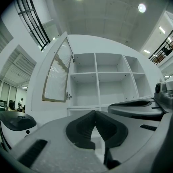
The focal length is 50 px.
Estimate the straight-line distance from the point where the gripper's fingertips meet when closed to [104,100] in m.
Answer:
0.564

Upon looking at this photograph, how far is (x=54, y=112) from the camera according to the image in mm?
264

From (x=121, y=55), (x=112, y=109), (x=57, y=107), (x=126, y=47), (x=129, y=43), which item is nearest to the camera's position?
(x=112, y=109)

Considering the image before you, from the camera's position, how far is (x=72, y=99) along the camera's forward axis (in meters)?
0.533

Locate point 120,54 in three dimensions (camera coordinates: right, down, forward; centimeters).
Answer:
(46.6, -45.6, 55.3)

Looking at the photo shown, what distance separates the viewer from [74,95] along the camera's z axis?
0.605m

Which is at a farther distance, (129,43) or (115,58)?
(129,43)

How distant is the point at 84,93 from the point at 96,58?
1.727 ft

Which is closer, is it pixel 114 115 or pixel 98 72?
pixel 114 115

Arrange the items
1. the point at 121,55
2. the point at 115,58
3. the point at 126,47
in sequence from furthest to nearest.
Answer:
the point at 126,47
the point at 115,58
the point at 121,55

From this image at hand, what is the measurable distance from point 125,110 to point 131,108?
1.1cm

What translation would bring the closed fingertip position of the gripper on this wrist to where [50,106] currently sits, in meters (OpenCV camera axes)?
(-0.221, 0.051, 0.139)

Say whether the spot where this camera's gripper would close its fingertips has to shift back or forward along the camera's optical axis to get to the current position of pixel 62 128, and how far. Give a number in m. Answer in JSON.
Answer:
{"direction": "back", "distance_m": 0.065}

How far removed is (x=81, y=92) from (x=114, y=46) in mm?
1415

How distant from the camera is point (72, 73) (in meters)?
0.569

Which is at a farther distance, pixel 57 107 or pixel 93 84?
pixel 93 84

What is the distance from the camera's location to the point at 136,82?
60.0 centimetres

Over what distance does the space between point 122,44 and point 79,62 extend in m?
1.488

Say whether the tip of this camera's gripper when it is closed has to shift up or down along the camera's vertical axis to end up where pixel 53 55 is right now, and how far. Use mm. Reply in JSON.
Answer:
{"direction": "up", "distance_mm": 237}

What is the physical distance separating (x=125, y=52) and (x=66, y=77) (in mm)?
1416

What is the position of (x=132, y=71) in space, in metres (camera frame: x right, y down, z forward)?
(0.796, -0.273, 0.647)

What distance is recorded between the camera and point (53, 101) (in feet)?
0.891

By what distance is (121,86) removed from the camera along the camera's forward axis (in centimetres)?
64.3

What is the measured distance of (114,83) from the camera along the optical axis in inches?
26.33

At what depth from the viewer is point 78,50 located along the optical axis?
100.9cm

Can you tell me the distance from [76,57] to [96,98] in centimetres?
62.8

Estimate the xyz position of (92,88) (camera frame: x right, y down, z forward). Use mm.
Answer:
(84, 30, 684)
